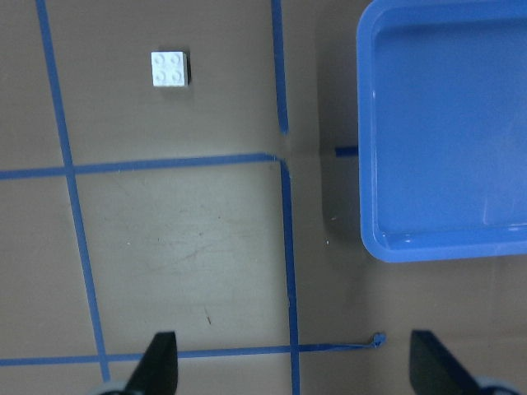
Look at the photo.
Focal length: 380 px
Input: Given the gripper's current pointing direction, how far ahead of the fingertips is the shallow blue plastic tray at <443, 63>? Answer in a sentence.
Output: The along-axis distance from the fingertips to the shallow blue plastic tray at <443, 63> works out to 25.9 cm.
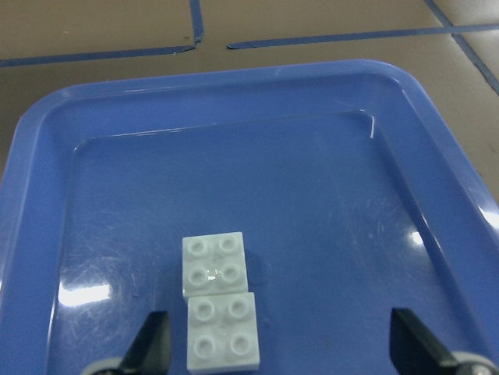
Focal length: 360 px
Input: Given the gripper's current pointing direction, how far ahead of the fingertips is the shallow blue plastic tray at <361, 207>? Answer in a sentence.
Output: The along-axis distance from the fingertips to the shallow blue plastic tray at <361, 207> works out to 7.3 cm.
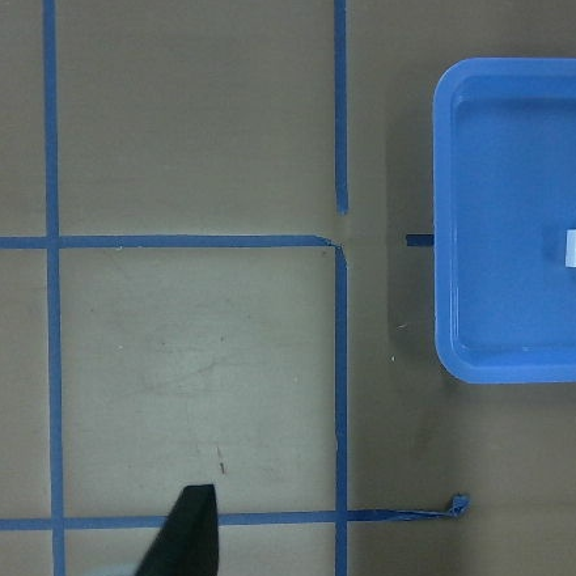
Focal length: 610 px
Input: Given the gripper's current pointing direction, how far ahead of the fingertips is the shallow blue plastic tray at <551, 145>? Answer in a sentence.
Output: The along-axis distance from the fingertips to the shallow blue plastic tray at <551, 145> works out to 38.6 cm.
